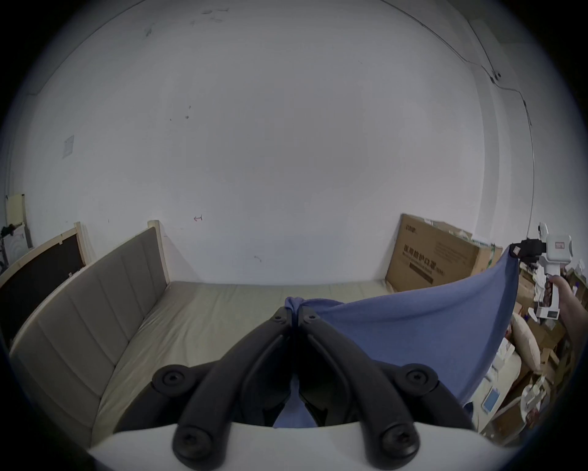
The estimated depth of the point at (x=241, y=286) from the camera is 961 millimetres.
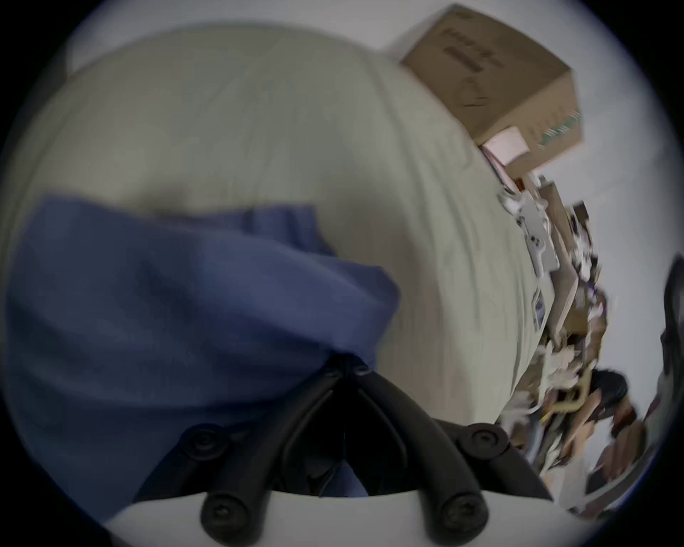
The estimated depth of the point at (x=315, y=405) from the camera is 69 millimetres.
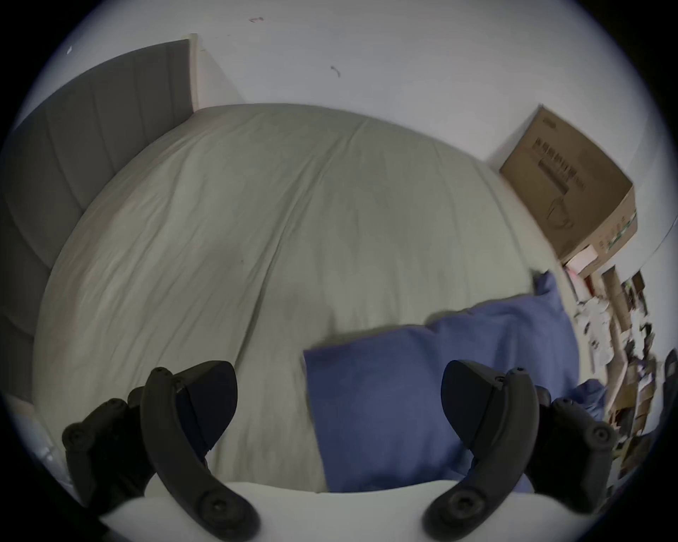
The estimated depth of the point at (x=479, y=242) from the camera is 321 millimetres.
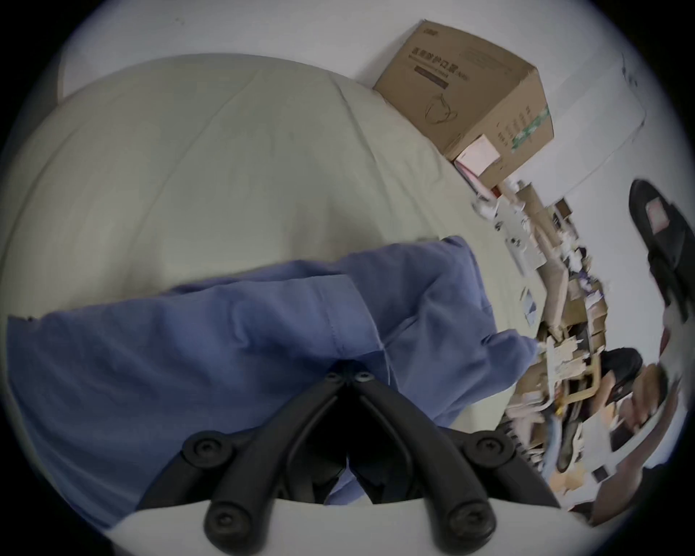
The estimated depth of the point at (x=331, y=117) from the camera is 281 millimetres.
